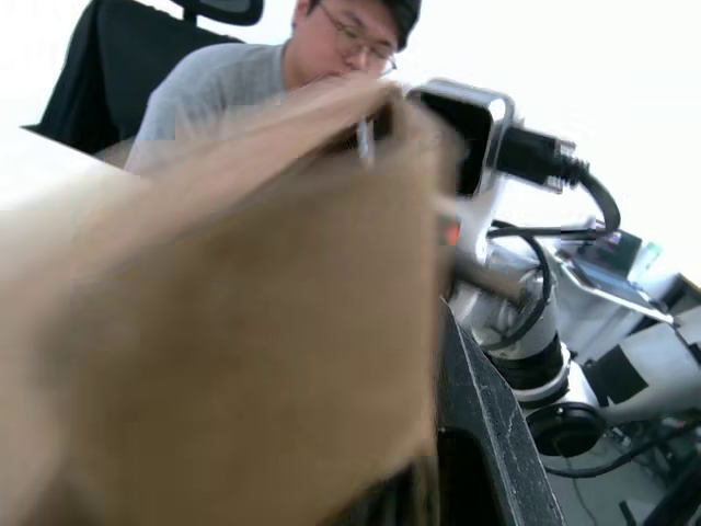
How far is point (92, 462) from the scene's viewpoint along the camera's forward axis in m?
0.068

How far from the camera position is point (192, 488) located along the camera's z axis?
68 mm

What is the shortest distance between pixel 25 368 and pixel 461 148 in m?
0.154

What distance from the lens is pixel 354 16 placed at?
71.7 centimetres

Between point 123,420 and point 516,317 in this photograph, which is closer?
point 123,420

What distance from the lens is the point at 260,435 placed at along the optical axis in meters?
0.073

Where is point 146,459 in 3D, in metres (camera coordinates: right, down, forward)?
(-0.032, 0.032, 0.069)

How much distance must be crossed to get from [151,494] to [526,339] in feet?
0.872

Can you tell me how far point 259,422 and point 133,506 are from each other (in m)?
0.022

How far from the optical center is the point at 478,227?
18.7cm

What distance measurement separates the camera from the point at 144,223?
8.5 cm

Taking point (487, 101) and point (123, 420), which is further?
point (487, 101)

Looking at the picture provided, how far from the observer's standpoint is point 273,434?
0.240ft

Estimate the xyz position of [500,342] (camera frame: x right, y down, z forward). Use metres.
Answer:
(0.099, 0.054, 0.282)

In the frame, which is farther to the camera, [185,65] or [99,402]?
[185,65]

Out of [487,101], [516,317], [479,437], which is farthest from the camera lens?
[516,317]

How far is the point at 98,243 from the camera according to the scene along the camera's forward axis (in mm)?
81

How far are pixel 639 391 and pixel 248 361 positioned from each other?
374mm

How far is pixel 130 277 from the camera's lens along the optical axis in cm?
7.8

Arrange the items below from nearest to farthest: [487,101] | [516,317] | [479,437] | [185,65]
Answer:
[479,437] < [487,101] < [516,317] < [185,65]

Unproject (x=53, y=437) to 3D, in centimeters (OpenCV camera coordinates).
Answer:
(-4.8, 2.9, 7.0)

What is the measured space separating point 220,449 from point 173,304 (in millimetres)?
27
